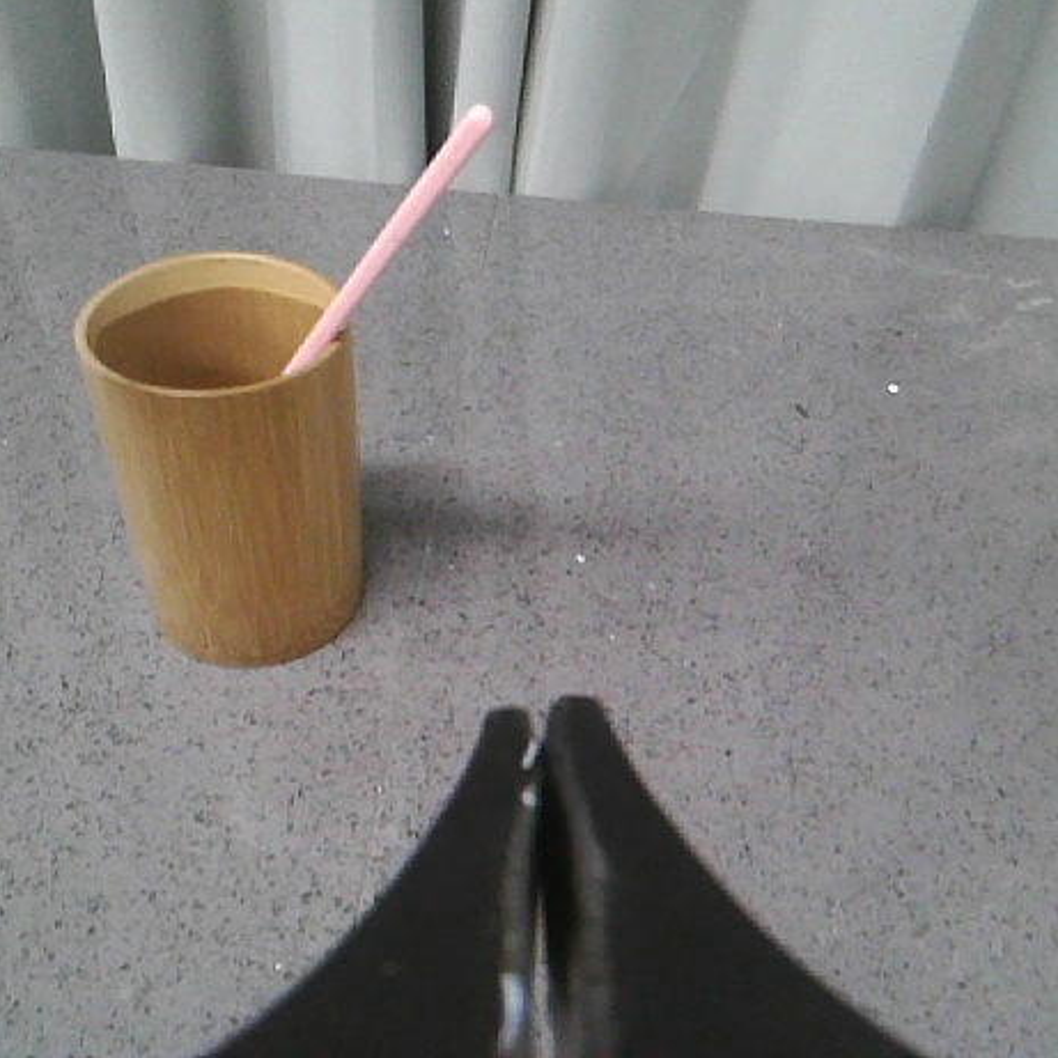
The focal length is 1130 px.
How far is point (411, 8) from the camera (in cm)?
63.4
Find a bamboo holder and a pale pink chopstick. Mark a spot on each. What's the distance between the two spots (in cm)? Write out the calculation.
Bamboo holder: at (235, 460), depth ≈ 34.3 cm
Pale pink chopstick: at (473, 127), depth ≈ 29.4 cm
Difference across the image ≈ 11.4 cm
Depth difference = 34.3 − 29.4 = 4.9 cm
Straight-line distance = √(difference across the image² + depth difference²) = √(11.4² + 4.9²) = 12.4 cm
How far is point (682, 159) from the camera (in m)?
0.708
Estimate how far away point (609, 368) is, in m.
0.567
